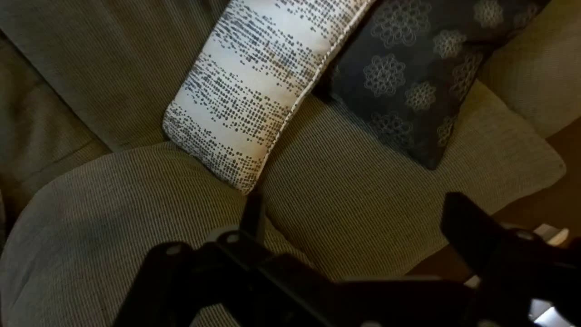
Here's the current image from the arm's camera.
### What's the depth of the dark floral pillow @ (386, 77) in this frame (cm)? Format: JSON
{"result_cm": 60.0}

### What's the straight distance from the dark floral pillow @ (386, 77) over to the surface at (447, 206) (cm)? Format: JSON
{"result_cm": 48.8}

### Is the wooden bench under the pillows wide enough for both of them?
It's an upholstered couch, not a wooden bench.

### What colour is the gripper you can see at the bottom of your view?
The gripper is black.

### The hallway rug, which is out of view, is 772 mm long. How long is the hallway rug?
772 mm.

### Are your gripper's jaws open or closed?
Open.

